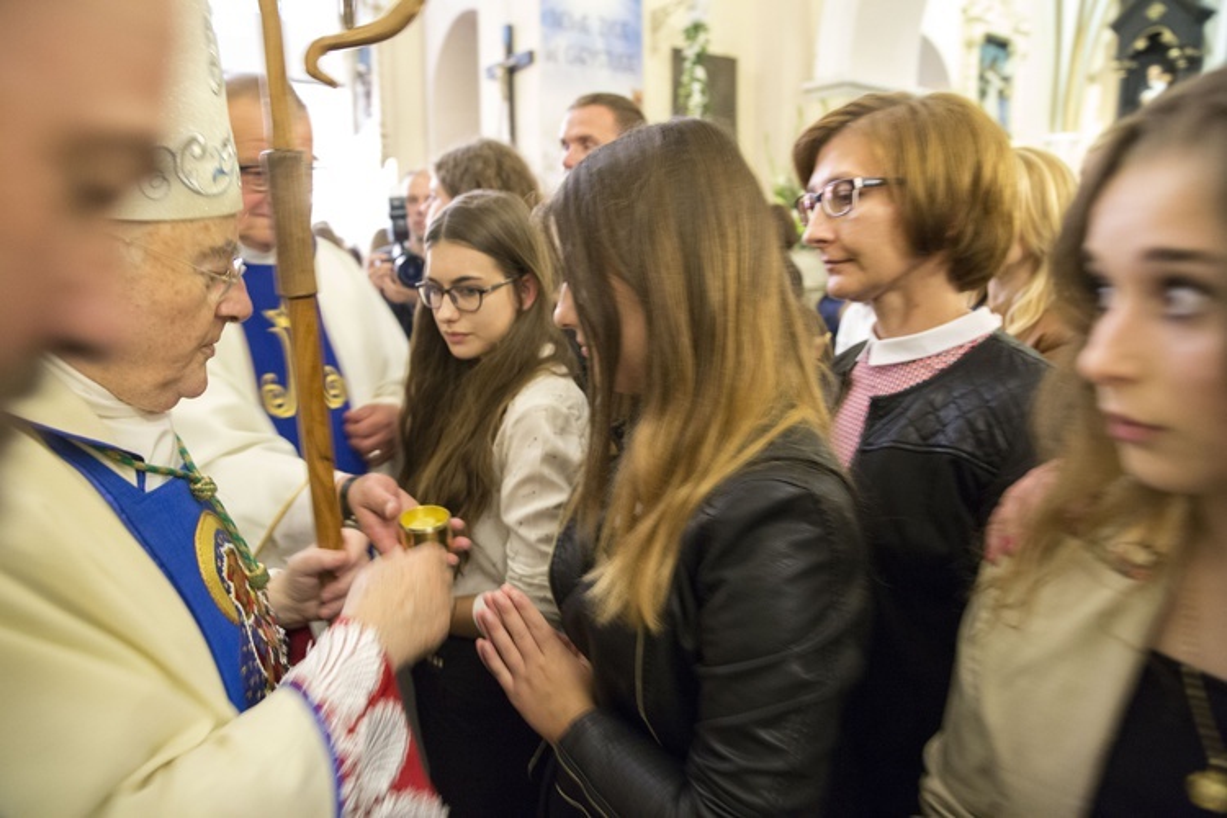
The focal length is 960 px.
(1) What distance is there between the point at (607, 164) and the young woman with long hair @ (489, 470)?
Solution: Approx. 52.6 cm
(2) depth from camera for the point at (46, 118)
Solution: Approx. 40.9 cm
(3) Guess how far the young woman with long hair @ (489, 470) is from the lens.
Solution: Approx. 130.8 cm
(4) What distance is the point at (1195, 133) from the camera at?
Solution: Approx. 71.3 cm
(5) what depth is the point at (607, 164) at
Solution: Approx. 92.3 cm
(6) The point at (895, 555) — depth?
Solution: Approx. 112.5 cm
(7) how far away is the point at (895, 555) from the point at (1195, 133)
Solution: Approx. 56.7 cm
